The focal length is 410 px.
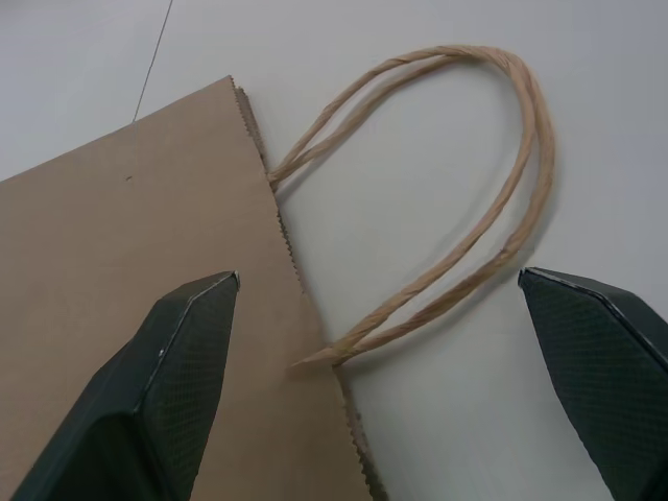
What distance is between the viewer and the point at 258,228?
140 millimetres

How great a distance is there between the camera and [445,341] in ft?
0.36

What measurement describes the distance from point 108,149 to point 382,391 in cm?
16.2

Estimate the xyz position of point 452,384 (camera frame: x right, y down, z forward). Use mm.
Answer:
(32, 34, 105)

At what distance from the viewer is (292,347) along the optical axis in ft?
0.36

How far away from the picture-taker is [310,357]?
0.345 ft

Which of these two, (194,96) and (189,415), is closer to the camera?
(189,415)

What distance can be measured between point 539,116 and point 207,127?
0.413ft

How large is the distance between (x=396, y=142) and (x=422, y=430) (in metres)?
0.10

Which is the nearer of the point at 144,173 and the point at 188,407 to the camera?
the point at 188,407

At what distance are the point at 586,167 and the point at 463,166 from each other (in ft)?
0.11

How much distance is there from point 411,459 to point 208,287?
0.214 feet

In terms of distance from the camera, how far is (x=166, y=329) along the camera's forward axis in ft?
0.22

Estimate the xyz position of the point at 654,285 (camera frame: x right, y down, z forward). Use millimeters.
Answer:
(78, 8, 97)

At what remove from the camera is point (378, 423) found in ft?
0.35

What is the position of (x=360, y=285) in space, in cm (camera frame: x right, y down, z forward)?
(1.0, 1.0, 12.7)

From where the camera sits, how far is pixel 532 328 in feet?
0.34

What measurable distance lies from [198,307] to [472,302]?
0.07 meters

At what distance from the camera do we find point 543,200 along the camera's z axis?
0.11 m

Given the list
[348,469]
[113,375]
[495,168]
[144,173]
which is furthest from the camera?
[144,173]

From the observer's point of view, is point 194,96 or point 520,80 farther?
point 194,96

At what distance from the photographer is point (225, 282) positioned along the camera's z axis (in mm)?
94

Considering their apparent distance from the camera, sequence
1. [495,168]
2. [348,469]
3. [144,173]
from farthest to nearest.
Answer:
[144,173] → [495,168] → [348,469]
